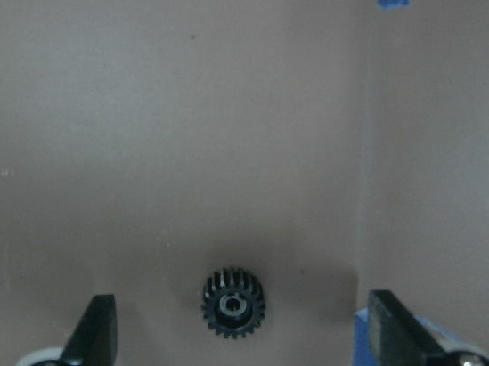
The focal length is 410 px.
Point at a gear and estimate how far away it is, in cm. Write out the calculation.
Pixel: (234, 303)
Opposite edges: (226, 269), (239, 334)
Size in pixels = sqrt((239 - 226)^2 + (334 - 269)^2) = 66 px
True size ≈ 2.2 cm
Distance = focal length * true size / size in pixels = 410 * 2.2 / 66 = 13.7 cm
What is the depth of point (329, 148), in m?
0.14
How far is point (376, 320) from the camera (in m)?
0.14
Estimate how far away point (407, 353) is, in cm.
11.6
